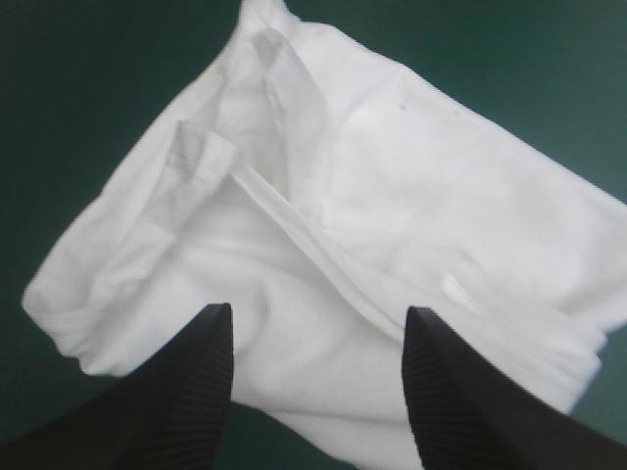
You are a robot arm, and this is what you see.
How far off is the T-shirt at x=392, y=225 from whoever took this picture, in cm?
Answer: 25.4
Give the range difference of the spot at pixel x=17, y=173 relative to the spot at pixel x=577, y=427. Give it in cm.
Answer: 27.0
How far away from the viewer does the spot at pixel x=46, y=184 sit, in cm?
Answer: 33.2
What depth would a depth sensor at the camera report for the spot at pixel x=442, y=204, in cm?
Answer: 24.7
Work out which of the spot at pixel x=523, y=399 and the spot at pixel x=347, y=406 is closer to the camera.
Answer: spot at pixel x=523, y=399
